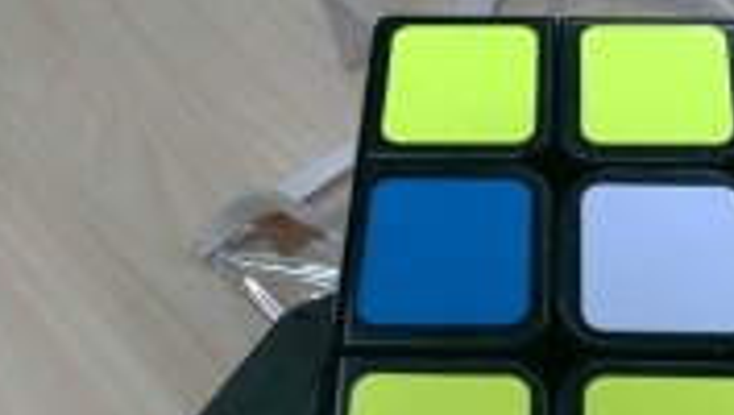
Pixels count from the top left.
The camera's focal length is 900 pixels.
Query: Distance of the scrambled puzzle cube at pixel (673,309) from the lens? Reply in plain English.
Result: It's 0.069 m away.
Query: whats closer to the camera the spot at pixel (68,43) or the spot at pixel (2,271)
Reply in plain English.
Result: The nearer one is the spot at pixel (2,271).
Query: How much more depth does the spot at pixel (105,35) have than the spot at pixel (574,300)? Reply in plain English.
Result: About 0.368 m.
Query: Tell me how far into the scene the spot at pixel (304,134) sits, measured from the camera. Reply in plain English.
Result: 0.402 m or so.
Query: How far is the spot at pixel (354,408) from where the picture was taken? Reply in plain English.
Result: 0.070 m, roughly.
Query: So how far away from us is the spot at pixel (607,346) in this picture? Reply in plain English.
Result: About 0.068 m from the camera.
Query: Give me the direct distance from the spot at pixel (607,346) to the scrambled puzzle cube at pixel (673,309). Reply in plain English.
Result: Close to 0.006 m.
Query: Determine the distance from the spot at pixel (68,43) to the spot at pixel (304,134). Reply in plain English.
Result: 0.114 m or so.
